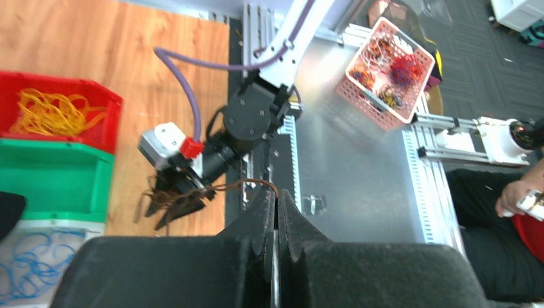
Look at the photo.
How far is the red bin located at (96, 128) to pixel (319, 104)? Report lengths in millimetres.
513

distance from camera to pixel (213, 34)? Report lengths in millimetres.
705

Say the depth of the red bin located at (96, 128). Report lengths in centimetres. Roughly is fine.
53

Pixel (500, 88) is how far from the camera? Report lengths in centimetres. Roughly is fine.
256

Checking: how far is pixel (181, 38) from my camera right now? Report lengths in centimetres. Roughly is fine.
67

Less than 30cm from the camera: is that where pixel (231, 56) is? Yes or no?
No

